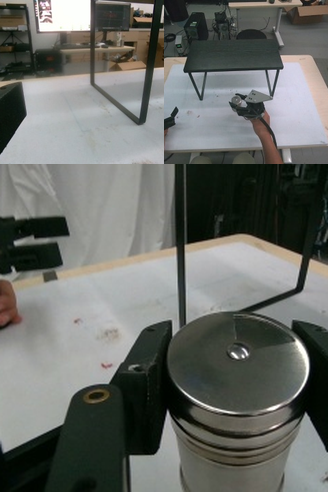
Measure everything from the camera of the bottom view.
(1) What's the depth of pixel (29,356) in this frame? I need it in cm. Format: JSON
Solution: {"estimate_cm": 32.4}
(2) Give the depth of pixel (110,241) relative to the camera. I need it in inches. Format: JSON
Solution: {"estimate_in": 66.8}
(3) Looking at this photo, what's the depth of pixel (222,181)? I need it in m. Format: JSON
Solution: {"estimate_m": 1.874}
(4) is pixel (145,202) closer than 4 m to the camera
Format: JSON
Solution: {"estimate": true}
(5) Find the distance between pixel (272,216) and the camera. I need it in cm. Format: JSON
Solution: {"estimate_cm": 127.8}
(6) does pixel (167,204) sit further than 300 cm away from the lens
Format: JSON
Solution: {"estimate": false}
